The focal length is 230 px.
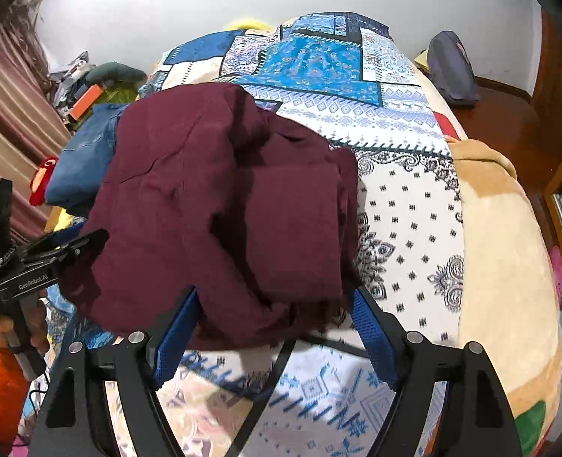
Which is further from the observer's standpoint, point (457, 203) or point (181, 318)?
point (457, 203)

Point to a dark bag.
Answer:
[451,69]

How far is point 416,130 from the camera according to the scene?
232 mm

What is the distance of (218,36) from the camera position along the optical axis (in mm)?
522

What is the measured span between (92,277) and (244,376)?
16.4cm

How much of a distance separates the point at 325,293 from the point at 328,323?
0.046m

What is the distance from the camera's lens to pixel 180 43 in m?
1.049

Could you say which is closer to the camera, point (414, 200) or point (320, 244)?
point (320, 244)

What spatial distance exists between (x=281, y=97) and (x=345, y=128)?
0.113 m

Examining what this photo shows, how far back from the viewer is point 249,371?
126 mm

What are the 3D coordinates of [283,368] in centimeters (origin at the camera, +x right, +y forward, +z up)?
(0.2, 12.7, -8.8)

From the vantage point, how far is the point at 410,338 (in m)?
0.067

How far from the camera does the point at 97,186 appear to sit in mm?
283

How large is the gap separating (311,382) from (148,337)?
0.335 ft

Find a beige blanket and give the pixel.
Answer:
[507, 268]

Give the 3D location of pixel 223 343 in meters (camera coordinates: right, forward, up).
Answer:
(-0.036, 0.131, -0.073)

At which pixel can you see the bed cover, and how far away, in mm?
[406,216], 181 mm

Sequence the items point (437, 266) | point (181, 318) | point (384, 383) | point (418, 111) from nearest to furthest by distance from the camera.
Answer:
point (181, 318) < point (384, 383) < point (437, 266) < point (418, 111)

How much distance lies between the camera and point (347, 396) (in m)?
0.111

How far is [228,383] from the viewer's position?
0.391 feet
